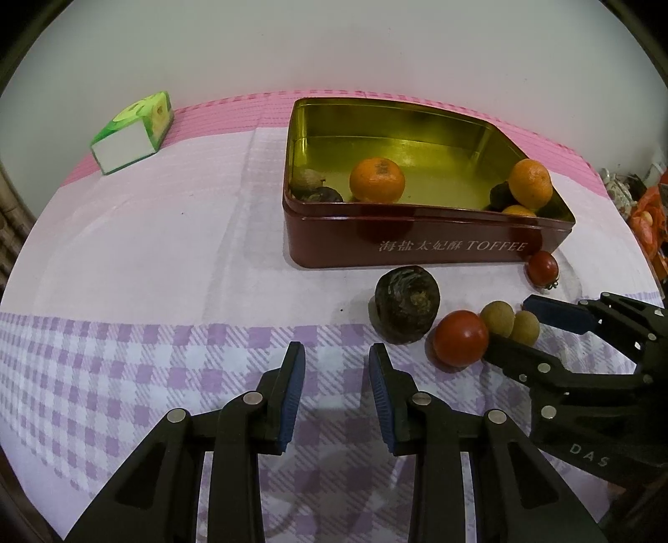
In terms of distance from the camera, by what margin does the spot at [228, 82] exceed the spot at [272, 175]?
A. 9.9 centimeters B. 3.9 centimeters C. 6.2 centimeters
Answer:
A
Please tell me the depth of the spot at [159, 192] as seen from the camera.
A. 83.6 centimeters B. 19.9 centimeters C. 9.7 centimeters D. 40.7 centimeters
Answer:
B
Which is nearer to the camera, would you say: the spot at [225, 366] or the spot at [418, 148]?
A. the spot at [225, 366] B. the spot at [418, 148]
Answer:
A
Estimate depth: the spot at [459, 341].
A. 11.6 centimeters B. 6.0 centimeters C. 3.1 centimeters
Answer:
A
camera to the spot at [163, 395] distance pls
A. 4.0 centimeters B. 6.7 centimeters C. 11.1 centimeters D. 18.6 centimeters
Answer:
C
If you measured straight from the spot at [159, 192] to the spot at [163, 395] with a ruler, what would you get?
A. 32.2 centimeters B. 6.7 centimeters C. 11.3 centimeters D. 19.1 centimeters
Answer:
D
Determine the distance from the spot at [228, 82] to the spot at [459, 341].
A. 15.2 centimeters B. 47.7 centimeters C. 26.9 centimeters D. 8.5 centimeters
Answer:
B
